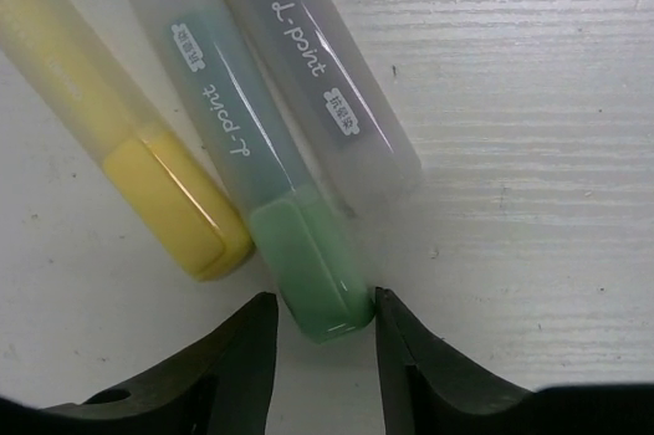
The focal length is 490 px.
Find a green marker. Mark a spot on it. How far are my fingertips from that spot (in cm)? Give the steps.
Where the fingertips would meet: at (325, 301), depth ≈ 14.9 cm
Green marker: at (300, 236), depth ≈ 13.2 cm
Ahead = object depth - fingertip depth = 13.2 - 14.9 = -1.7 cm
Right of the fingertips ≈ -0.6 cm
Down from the fingertips ≈ -1.9 cm
Distance = sqrt(ahead^2 + right^2 + down^2) = sqrt((-1.7)^2 + (-0.6)^2 + (-1.9)^2) = 2.6 cm
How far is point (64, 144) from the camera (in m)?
0.15
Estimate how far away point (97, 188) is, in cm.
15.5
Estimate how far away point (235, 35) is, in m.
0.13
